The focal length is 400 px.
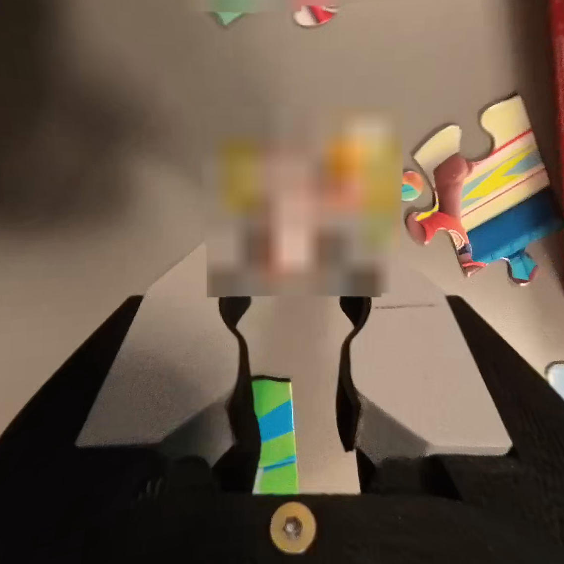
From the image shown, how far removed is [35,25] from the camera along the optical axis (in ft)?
0.439

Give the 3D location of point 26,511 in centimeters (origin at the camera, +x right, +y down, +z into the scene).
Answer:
(-3.5, 3.2, 6.0)

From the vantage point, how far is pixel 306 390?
0.625 ft

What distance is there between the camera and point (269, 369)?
186mm

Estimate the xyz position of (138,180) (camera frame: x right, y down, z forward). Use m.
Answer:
(-0.055, -0.040, 0.154)

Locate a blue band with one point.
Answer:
(511, 229)

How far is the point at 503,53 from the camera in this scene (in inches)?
5.29

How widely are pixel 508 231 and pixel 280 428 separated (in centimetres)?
13.6

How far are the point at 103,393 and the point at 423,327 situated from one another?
64 mm

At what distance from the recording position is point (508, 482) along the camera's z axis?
0.060m

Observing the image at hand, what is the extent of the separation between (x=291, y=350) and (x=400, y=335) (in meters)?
0.103

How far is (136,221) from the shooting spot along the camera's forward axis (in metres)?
0.160

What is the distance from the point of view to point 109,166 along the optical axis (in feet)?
0.499

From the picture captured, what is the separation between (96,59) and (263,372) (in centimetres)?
14.2

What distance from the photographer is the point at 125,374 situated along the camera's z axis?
0.078 metres
